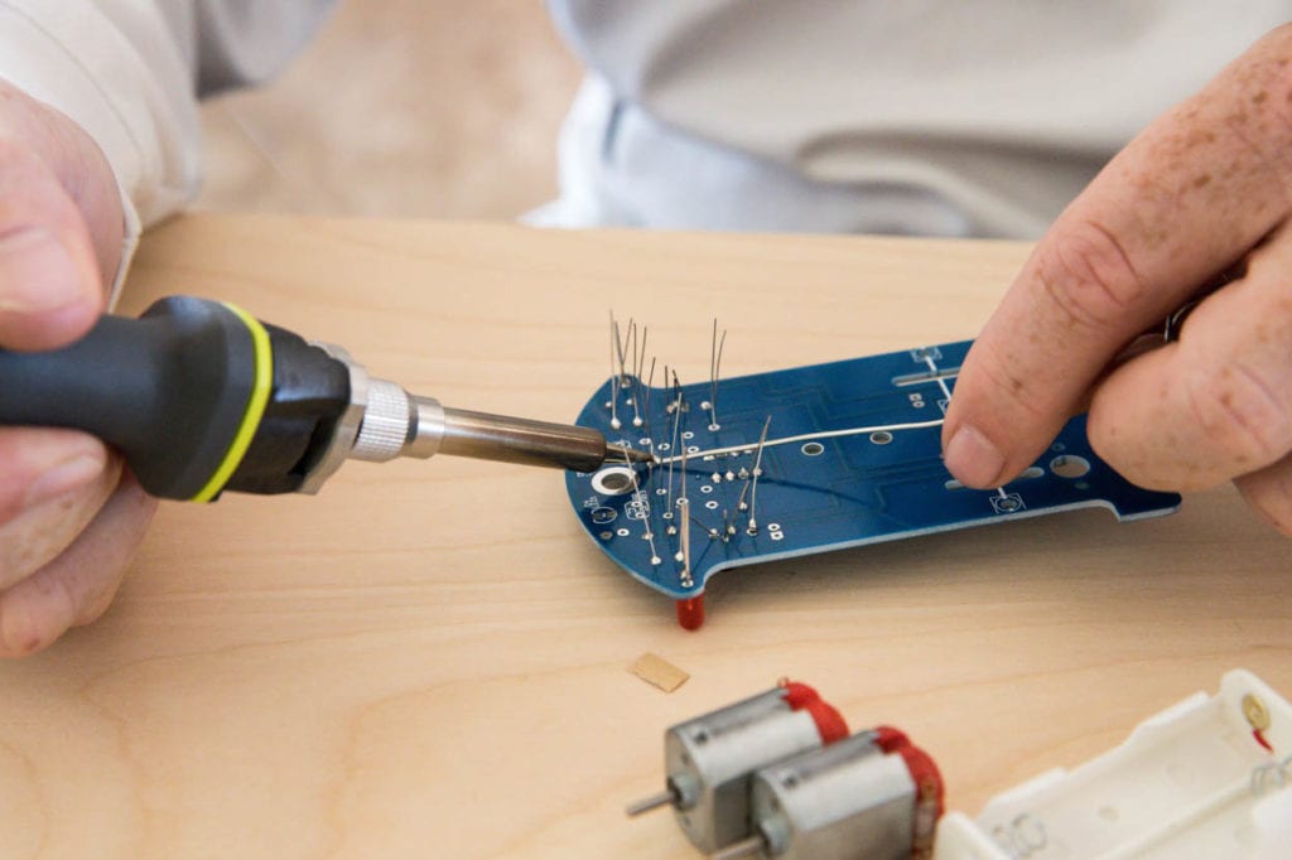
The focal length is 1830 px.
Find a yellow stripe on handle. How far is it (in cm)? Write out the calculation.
Location: (252, 406)
Endpoints: (211, 498), (263, 325)
Apparent size = √((263 - 211)² + (498 - 325)²) = 181 px
Actual size ≈ 2.8 cm
Depth = focal length · actual size / apparent size = 1830 · 2.8 / 181 = 28.3 cm
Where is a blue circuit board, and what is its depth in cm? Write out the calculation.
Location: (809, 470)
Endpoints: (567, 481), (1176, 496)
Apparent size = √((1176 - 567)² + (496 - 481)²) = 609 px
Actual size ≈ 11.3 cm
Depth = focal length · actual size / apparent size = 1830 · 11.3 / 609 = 34.0 cm
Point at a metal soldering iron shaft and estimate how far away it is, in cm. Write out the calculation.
Location: (510, 438)
Endpoints: (418, 425), (652, 459)
Apparent size = √((652 - 418)² + (459 - 425)²) = 236 px
Actual size ≈ 4.2 cm
Depth = focal length · actual size / apparent size = 1830 · 4.2 / 236 = 32.6 cm
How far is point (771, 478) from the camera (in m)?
0.34
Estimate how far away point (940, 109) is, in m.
0.43
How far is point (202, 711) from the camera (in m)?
0.31
